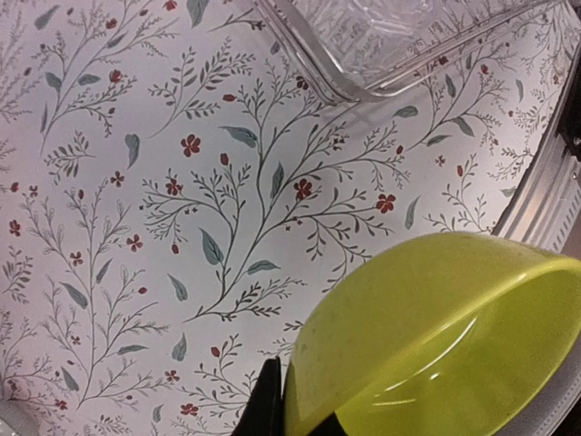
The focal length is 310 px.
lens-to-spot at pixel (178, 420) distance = 26.0 cm
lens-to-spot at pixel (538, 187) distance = 28.1 cm
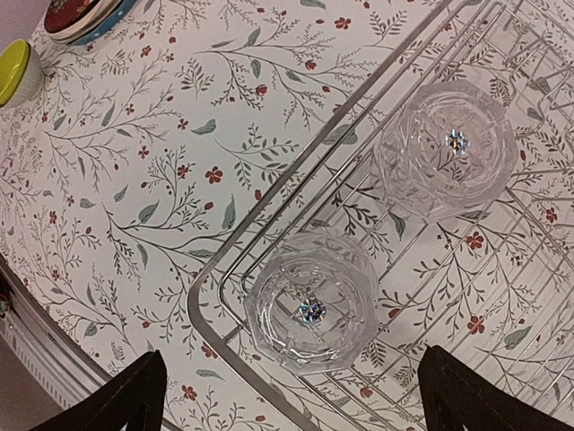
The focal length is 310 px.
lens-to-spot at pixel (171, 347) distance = 27.9 cm
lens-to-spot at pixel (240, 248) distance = 27.0 cm
